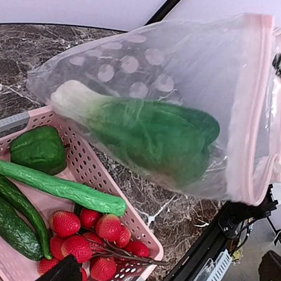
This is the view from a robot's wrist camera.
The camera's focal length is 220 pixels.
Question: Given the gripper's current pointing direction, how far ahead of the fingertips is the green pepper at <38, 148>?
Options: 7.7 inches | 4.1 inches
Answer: 7.7 inches

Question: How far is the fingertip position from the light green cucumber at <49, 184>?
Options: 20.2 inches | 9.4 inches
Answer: 9.4 inches

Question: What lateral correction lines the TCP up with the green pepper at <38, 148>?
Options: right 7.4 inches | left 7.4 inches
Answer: left 7.4 inches

